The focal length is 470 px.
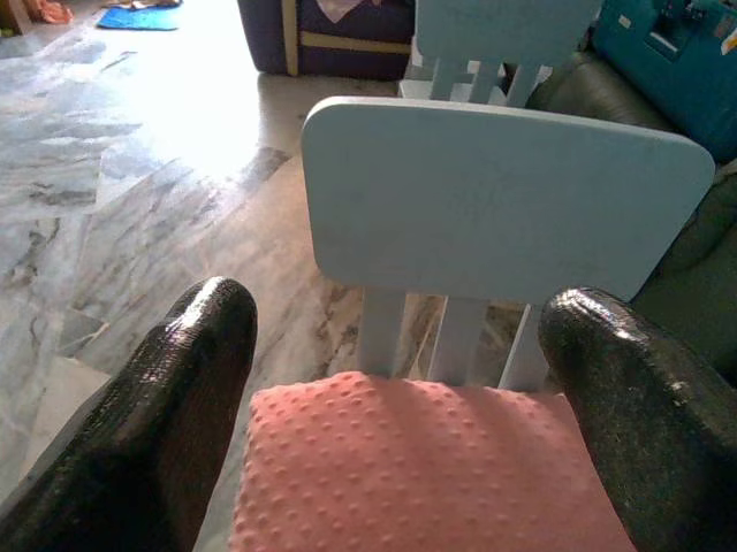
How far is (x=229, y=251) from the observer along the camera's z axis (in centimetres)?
119.1

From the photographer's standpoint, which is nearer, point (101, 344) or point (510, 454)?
point (510, 454)

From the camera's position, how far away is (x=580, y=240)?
0.463 metres

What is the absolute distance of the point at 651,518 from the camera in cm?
6.9

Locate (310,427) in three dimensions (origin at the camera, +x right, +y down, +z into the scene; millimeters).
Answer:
(-68, 163, 490)

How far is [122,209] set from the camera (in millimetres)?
1268

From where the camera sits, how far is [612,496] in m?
0.079

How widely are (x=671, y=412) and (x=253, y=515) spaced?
0.463 meters

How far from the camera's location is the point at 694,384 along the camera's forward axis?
0.213ft

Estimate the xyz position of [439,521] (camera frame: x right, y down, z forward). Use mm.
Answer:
(58, 223, 415)

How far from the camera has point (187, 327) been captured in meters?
0.078

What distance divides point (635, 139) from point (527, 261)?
14.5 centimetres

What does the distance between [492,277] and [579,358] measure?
16.09 inches

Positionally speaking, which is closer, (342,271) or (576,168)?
(576,168)

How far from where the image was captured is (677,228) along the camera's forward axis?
1.493 ft

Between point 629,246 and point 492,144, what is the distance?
7.19 inches

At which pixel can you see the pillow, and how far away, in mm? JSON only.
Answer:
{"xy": [426, 472], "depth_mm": 449}

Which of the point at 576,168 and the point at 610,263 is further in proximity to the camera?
the point at 610,263
